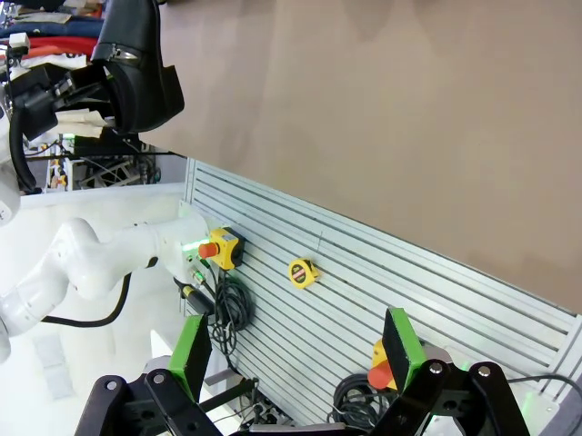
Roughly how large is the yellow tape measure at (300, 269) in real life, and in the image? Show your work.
True span ~ 5.9 cm
Edges: (293, 261), (311, 283)
Span in the image = sqrt((311 - 293)**2 + (283 - 261)**2) = 28 px
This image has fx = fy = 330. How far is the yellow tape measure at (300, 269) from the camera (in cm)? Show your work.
Distance = focal length * true span / span in the image = 330 * 5.9 / 28 = 69.5 cm
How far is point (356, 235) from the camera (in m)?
0.58
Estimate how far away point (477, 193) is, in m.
0.30
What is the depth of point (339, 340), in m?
0.64
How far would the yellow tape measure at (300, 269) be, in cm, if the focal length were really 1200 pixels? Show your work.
Distance = focal length * true span / span in the image = 1200 * 5.9 / 28 = 252.9 cm
